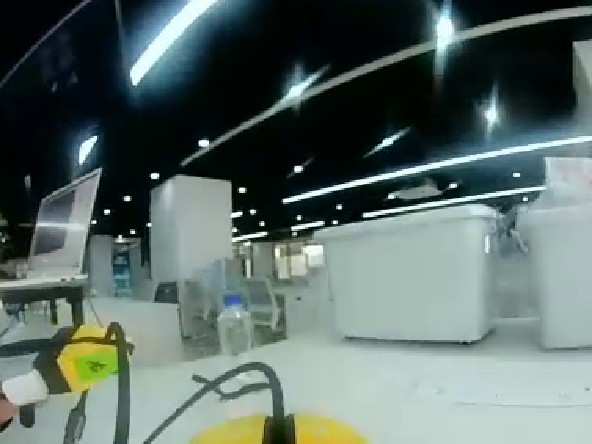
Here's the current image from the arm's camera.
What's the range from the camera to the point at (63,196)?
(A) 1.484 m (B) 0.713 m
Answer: (B)
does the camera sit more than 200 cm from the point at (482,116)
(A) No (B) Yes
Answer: (B)
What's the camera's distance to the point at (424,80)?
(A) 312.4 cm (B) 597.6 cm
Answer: (A)
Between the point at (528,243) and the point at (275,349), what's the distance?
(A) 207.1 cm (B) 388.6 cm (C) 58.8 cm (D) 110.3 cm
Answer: (C)
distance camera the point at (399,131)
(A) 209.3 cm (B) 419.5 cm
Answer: (B)
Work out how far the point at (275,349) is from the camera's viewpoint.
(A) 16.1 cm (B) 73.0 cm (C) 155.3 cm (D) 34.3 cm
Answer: (B)
